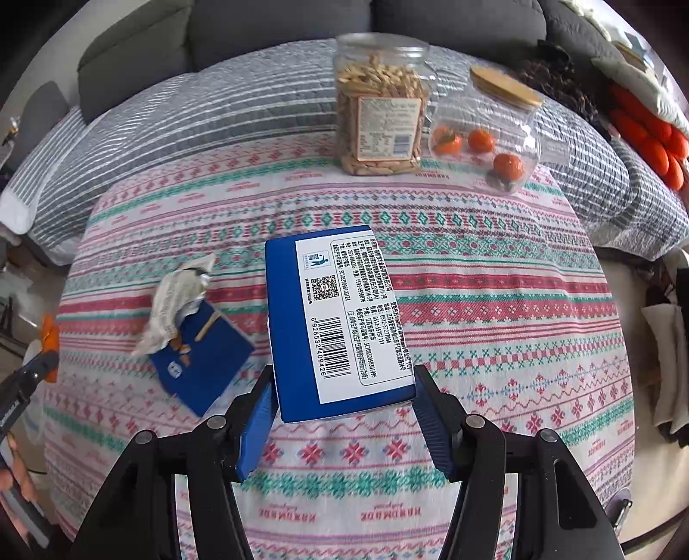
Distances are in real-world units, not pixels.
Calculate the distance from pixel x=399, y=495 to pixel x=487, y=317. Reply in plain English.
The 3D distance between pixel x=399, y=495 and pixel x=487, y=317 comes to 149 millimeters.
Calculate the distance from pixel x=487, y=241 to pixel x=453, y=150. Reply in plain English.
The 3D distance between pixel x=487, y=241 and pixel x=453, y=150 comes to 137 millimeters.
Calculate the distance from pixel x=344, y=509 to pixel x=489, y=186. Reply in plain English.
The 3D distance between pixel x=344, y=509 and pixel x=489, y=186 comes to 343 millimeters.
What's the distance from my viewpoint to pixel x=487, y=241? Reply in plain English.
The distance from the camera to pixel x=487, y=241 is 223 millimeters.
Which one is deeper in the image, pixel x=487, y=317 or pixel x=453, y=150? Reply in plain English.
Checking pixel x=453, y=150 against pixel x=487, y=317, the farther from the camera turns out to be pixel x=453, y=150.
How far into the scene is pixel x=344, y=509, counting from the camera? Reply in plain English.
In this image, the depth of pixel x=344, y=509 is roughly 138 millimeters.
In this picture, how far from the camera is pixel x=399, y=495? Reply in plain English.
From where the picture was taken, pixel x=399, y=495 is about 141 millimeters away.
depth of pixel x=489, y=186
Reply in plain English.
The range from the camera to pixel x=489, y=186 is 257 millimeters.
